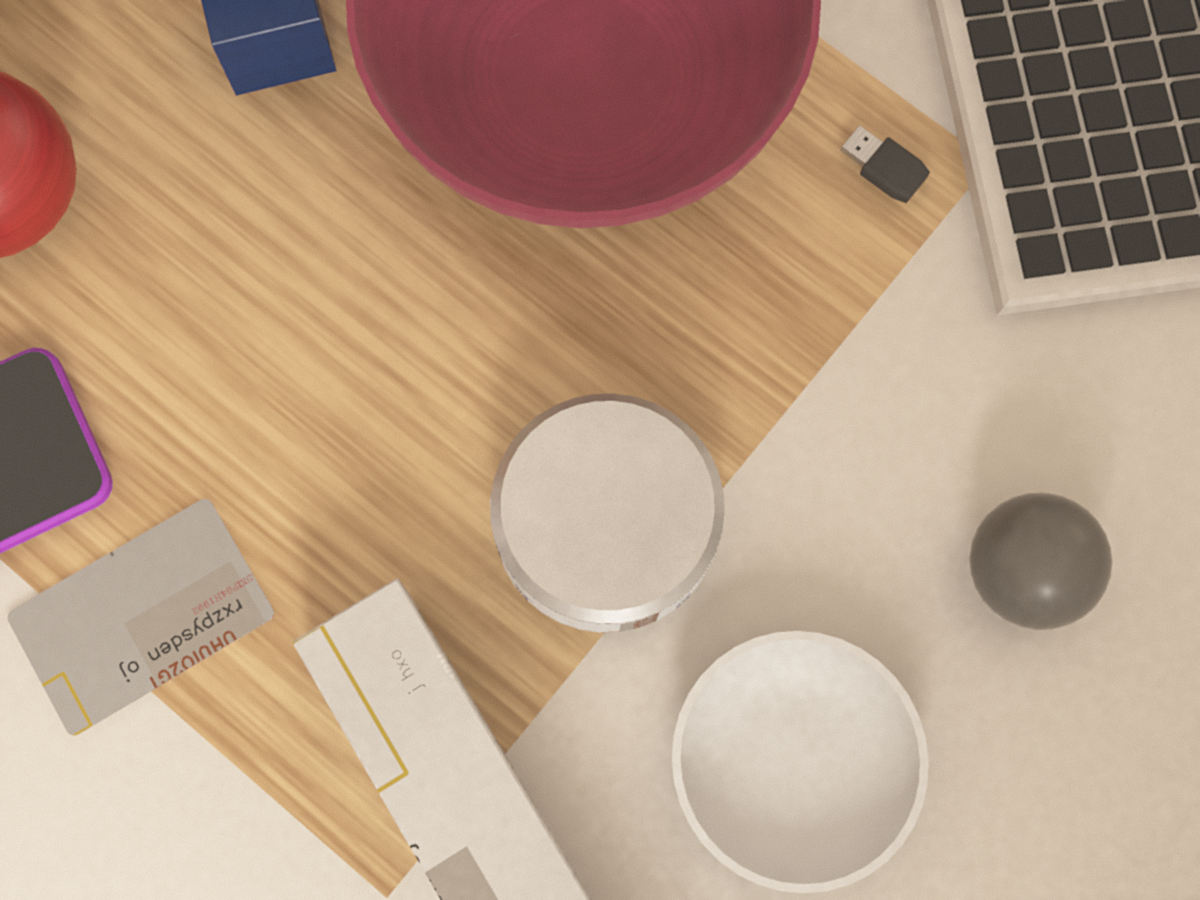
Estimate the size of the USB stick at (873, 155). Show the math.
Actual span ≈ 3.4 cm
Edges: (849, 137), (918, 187)
Apparent span = √((918 - 849)² + (187 - 137)²) = 85 px
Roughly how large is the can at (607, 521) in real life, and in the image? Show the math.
Actual span ≈ 8.6 cm
Edges: (607, 394), (607, 631)
Apparent span = 631 - 394 = 237 px
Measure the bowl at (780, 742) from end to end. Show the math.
Actual span ≈ 9.0 cm
Edges: (707, 669), (893, 854)
Apparent span = √((893 - 707)² + (854 - 669)²) = 262 px
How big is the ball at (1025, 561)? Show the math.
Actual span ≈ 4.9 cm
Edges: (970, 561), (1112, 561)
Apparent span = 1112 - 970 = 142 px
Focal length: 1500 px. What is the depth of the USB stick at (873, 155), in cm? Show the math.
Depth = focal length · actual span / apparent span = 1500 · 3.4 / 85 = 60.0 cm
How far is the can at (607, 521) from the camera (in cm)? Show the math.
Depth = focal length · actual span / apparent span = 1500 · 8.6 / 237 = 54.4 cm
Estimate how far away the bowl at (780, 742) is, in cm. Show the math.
Depth = focal length · actual span / apparent span = 1500 · 9.0 / 262 = 51.5 cm
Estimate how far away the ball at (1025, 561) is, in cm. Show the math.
Depth = focal length · actual span / apparent span = 1500 · 4.9 / 142 = 51.8 cm
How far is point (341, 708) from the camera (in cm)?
51.8
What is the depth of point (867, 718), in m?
0.55
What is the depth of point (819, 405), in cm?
58.5
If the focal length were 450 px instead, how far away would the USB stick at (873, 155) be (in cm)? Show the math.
Depth = focal length · actual span / apparent span = 450 · 3.4 / 85 = 18.0 cm
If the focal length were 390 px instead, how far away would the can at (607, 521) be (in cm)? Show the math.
Depth = focal length · actual span / apparent span = 390 · 8.6 / 237 = 14.2 cm
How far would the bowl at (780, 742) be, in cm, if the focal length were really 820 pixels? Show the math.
Depth = focal length · actual span / apparent span = 820 · 9.0 / 262 = 28.2 cm
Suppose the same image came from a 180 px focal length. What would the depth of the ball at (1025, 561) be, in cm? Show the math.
Depth = focal length · actual span / apparent span = 180 · 4.9 / 142 = 6.2 cm
